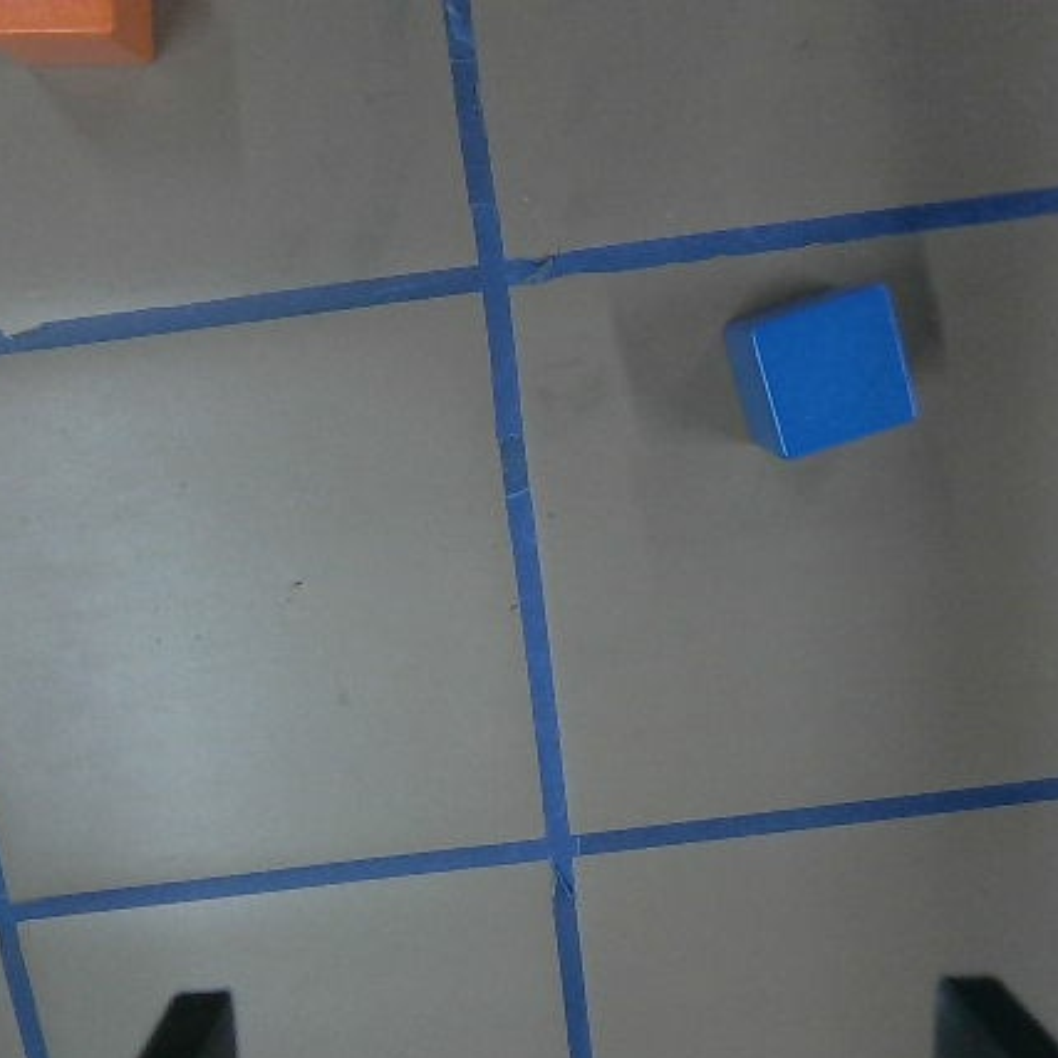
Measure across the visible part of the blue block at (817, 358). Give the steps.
True span ≈ 4.9 cm
Edges: (803, 304), (840, 441)
Span in pixels = √((840 − 803)² + (441 − 304)²) = 142 px
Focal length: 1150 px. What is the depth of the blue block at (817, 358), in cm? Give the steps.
Depth = focal length × true span ÷ span in pixels = 1150 × 4.9 ÷ 142 = 39.7 cm
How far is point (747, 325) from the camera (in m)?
0.41
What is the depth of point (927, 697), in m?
0.48
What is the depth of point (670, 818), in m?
0.49
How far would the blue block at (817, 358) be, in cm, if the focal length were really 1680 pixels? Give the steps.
Depth = focal length × true span ÷ span in pixels = 1680 × 4.9 ÷ 142 = 58.0 cm
